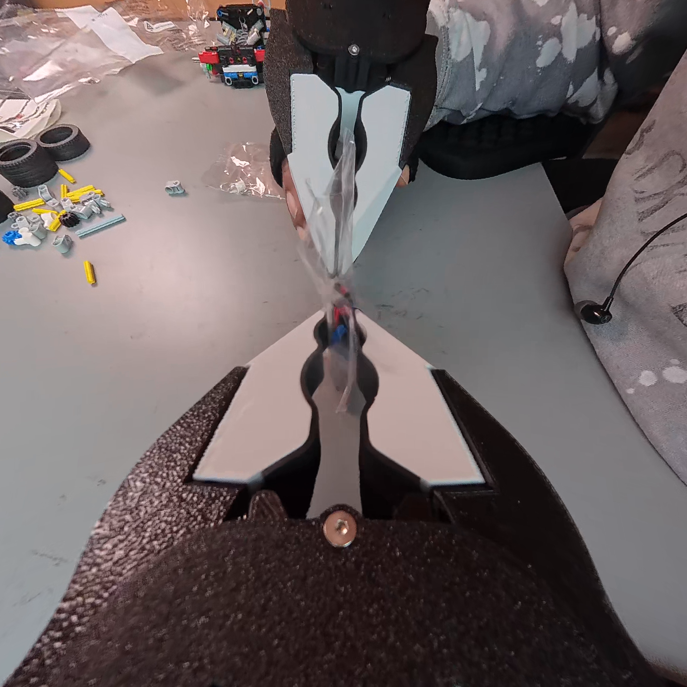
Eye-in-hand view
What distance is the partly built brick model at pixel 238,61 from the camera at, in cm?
34.4 centimeters
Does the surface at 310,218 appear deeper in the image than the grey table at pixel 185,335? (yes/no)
no
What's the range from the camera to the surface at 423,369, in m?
0.096 meters
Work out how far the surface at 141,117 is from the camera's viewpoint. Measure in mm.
332 millimeters
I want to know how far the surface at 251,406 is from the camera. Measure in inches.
3.2 inches
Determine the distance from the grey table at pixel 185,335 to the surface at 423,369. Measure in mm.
174 millimeters
